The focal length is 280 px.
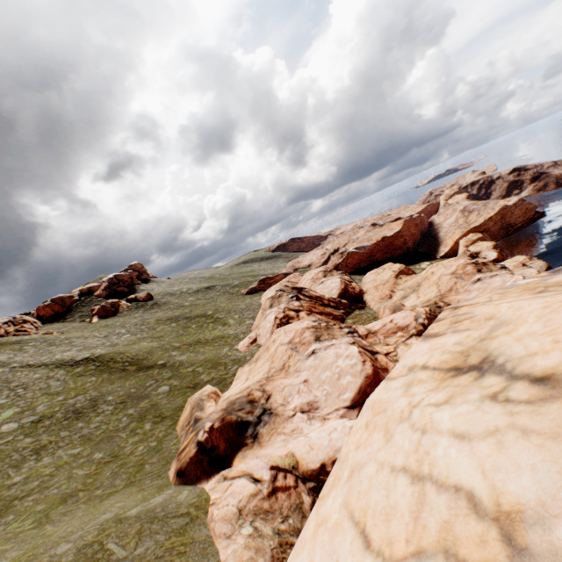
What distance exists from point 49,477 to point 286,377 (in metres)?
18.6

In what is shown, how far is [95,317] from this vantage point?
62.7 meters

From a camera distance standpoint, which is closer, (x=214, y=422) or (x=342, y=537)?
(x=342, y=537)

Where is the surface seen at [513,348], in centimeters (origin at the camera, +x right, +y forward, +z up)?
(274, 332, -79)

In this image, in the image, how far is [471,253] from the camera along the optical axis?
57938mm

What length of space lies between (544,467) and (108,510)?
20946mm

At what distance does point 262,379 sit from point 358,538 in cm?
2406

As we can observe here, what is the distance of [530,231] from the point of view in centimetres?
6394

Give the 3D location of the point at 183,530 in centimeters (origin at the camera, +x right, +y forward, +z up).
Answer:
(-477, 1382, -1229)

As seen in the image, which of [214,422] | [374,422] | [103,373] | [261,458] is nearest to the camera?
[374,422]

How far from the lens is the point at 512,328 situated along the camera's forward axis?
3732 mm

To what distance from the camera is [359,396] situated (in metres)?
19.8

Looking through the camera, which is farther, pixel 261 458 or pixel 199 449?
pixel 199 449

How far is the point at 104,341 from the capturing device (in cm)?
4700

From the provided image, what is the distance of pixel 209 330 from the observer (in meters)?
48.1

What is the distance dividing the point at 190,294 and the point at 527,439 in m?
74.8

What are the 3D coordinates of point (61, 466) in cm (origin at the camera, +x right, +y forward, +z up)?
(-1647, 2112, -1396)

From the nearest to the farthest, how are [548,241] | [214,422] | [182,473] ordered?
[182,473] → [214,422] → [548,241]

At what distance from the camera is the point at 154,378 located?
1294 inches

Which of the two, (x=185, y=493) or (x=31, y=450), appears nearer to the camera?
(x=185, y=493)

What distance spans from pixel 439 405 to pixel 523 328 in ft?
5.19

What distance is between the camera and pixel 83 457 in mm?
21953

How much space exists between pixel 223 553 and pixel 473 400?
15522mm
